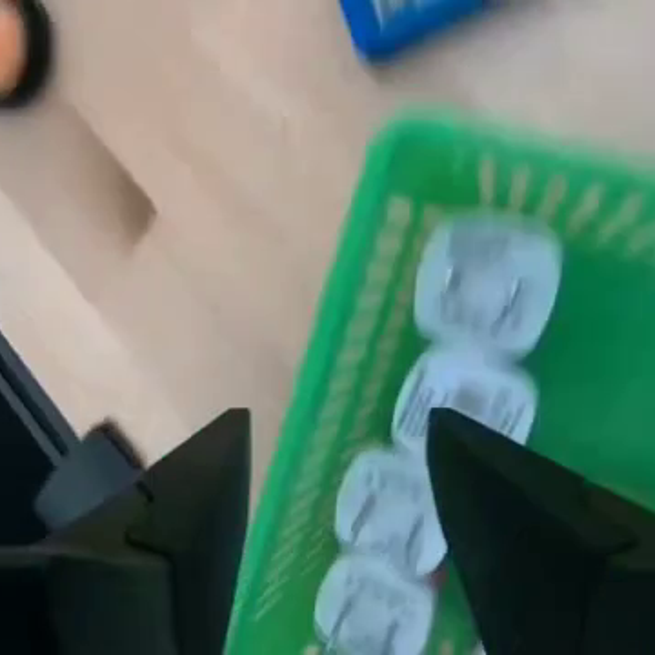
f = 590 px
- Is the green tray @ (x=643, y=346) less than 4 centimetres from where the fingers end? (yes/no)
- no
